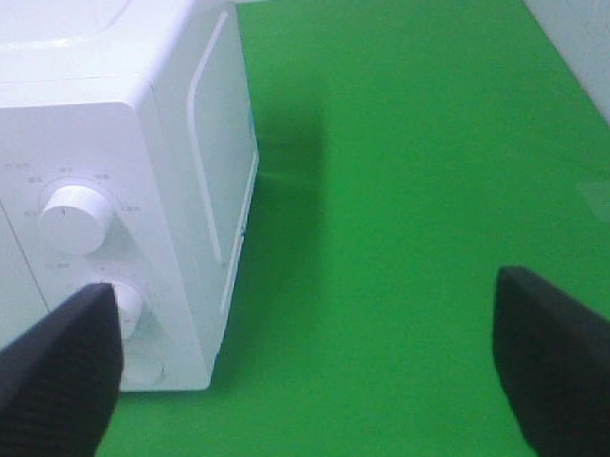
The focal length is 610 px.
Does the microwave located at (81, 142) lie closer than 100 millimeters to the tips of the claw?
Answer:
No.
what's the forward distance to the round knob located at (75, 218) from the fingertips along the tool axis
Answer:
To be level with the round knob located at (75, 218), the gripper must still advance 200 millimeters.
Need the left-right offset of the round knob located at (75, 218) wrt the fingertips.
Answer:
Laterally, the round knob located at (75, 218) lies away from the gripper tips by 117 millimeters to the left.
